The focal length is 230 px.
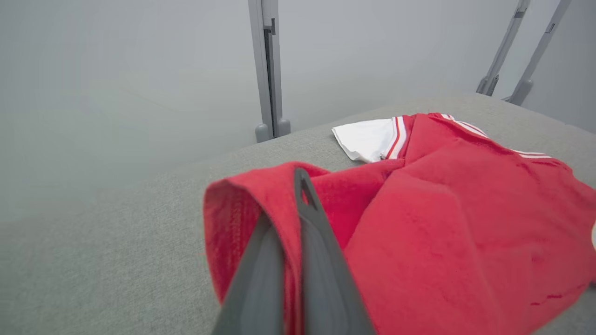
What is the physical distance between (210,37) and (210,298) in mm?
487

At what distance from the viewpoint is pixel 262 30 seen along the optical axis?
1.699 feet

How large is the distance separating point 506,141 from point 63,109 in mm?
783

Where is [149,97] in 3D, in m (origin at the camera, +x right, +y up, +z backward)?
(-0.319, 0.138, -0.484)

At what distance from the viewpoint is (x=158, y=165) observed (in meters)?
0.57

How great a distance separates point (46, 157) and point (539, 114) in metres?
1.00

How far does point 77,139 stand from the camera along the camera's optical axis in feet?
1.52

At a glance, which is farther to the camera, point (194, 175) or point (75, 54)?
point (75, 54)

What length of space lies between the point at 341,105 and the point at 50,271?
716mm

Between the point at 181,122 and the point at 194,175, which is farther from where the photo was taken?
the point at 181,122

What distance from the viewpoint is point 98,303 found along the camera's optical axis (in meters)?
0.18

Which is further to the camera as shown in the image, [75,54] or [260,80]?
[260,80]

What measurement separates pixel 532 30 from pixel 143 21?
4.281ft

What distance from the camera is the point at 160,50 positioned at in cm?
44.8

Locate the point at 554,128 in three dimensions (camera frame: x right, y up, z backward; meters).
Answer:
(0.450, 0.058, -0.380)

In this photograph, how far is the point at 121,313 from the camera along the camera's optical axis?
17.2 cm

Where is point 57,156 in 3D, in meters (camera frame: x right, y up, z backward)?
(-0.508, 0.011, -0.460)

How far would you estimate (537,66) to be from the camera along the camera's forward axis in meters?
0.88

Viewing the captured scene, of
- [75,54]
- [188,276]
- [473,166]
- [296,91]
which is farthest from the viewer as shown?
[296,91]

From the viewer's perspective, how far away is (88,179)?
514 millimetres

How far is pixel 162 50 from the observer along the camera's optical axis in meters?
0.45

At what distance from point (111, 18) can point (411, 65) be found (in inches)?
32.45

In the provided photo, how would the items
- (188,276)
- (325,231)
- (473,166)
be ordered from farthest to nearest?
(473,166)
(188,276)
(325,231)
